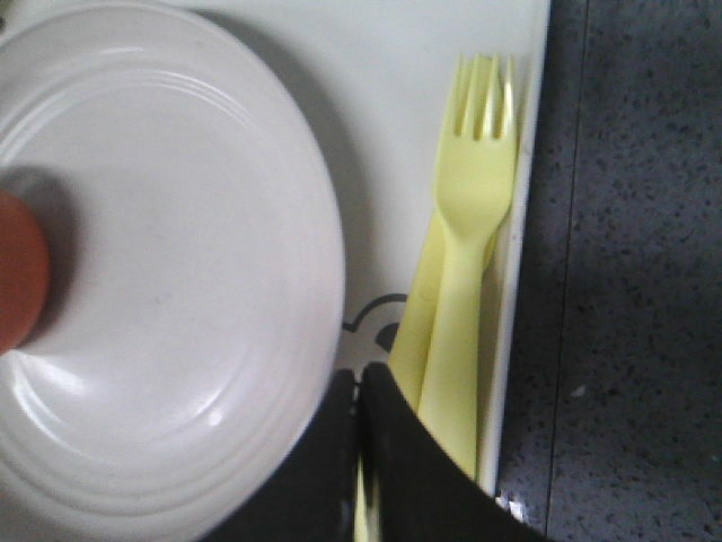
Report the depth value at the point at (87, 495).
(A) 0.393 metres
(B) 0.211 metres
B
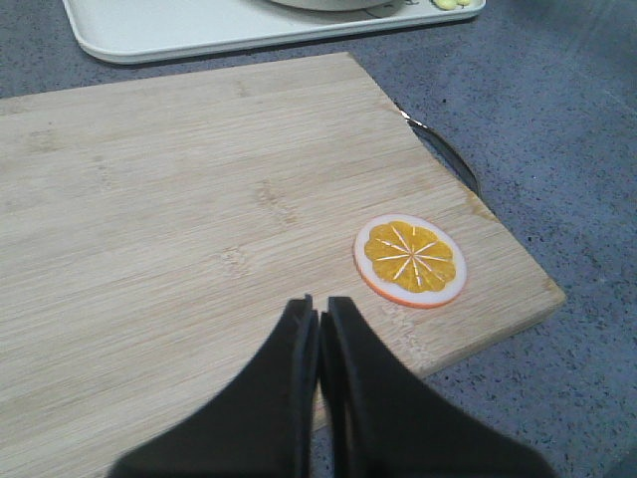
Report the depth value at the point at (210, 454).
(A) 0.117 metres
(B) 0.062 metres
B
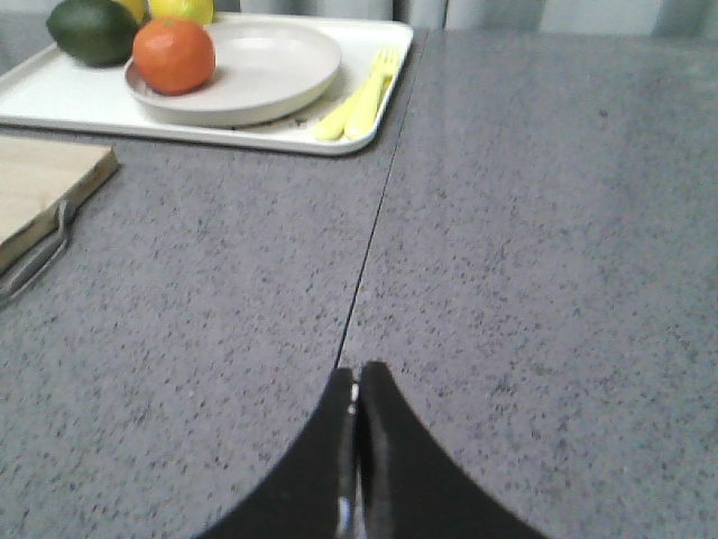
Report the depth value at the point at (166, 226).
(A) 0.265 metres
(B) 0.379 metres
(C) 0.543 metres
B
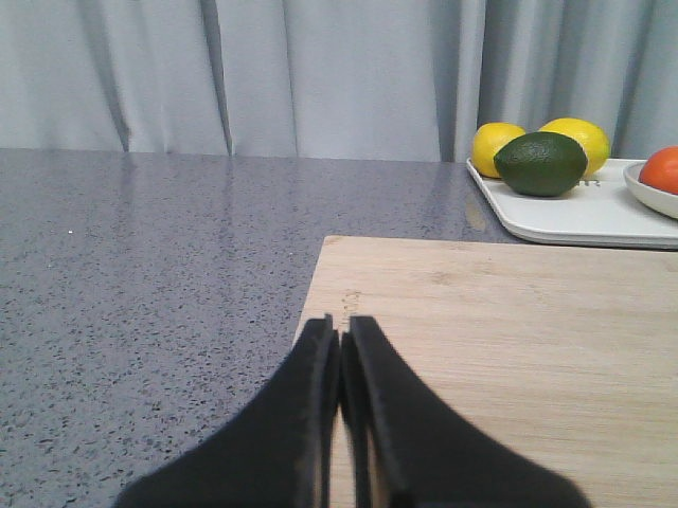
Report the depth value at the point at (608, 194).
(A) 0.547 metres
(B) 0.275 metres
A
